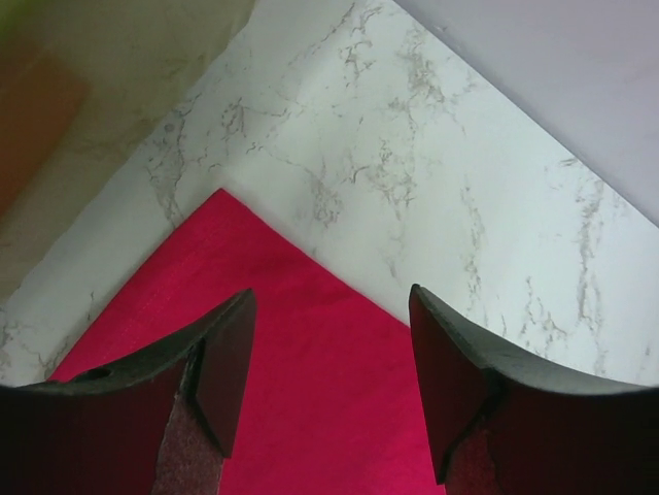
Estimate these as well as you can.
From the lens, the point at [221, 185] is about 0.21 m away.
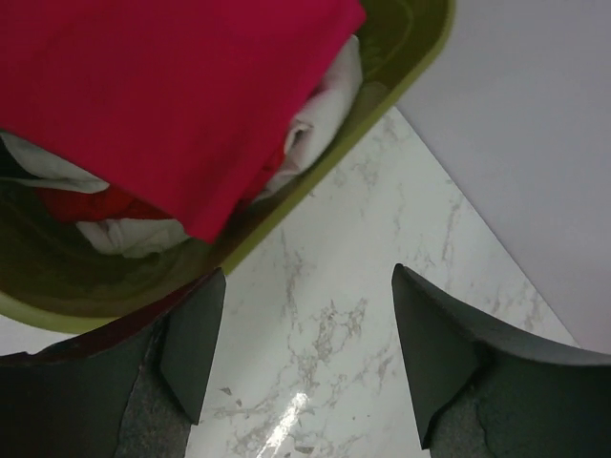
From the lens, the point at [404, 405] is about 0.50 m away.
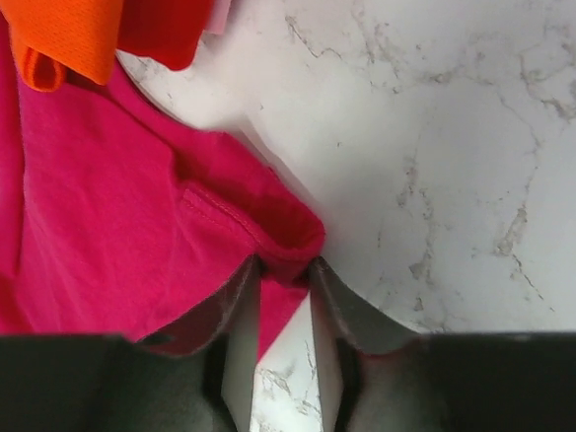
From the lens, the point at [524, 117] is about 0.10 m away.
